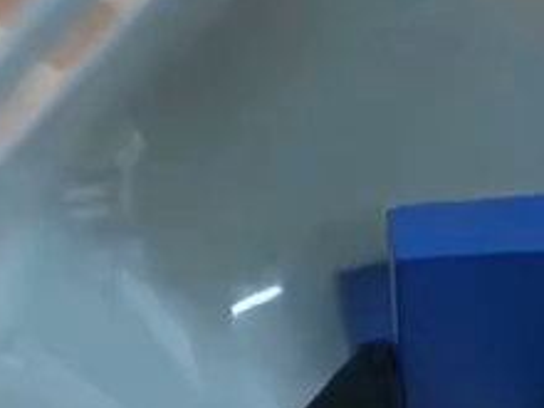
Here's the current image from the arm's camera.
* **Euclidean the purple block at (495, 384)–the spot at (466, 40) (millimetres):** 110
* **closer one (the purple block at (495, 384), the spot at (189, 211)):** purple block at (495, 384)
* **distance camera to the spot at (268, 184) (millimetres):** 185
